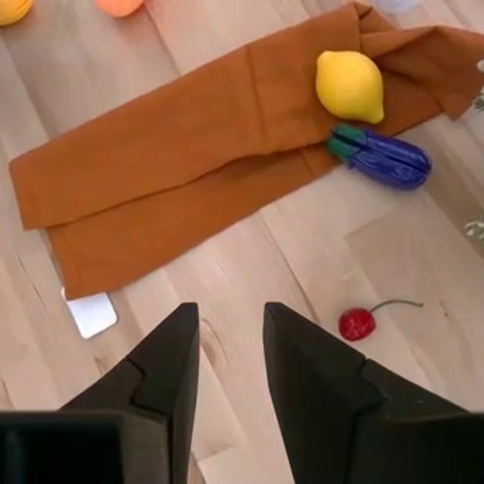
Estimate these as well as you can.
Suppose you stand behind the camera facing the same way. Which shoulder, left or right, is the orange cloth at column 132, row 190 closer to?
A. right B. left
B

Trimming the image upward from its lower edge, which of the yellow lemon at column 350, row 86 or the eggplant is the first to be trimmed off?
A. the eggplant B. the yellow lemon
A

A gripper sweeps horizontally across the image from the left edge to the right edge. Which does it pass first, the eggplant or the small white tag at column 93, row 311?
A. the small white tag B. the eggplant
A

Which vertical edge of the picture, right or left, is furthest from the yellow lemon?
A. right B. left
B

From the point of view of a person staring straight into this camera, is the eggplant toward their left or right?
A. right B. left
B

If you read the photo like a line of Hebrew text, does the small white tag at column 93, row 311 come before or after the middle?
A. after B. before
A

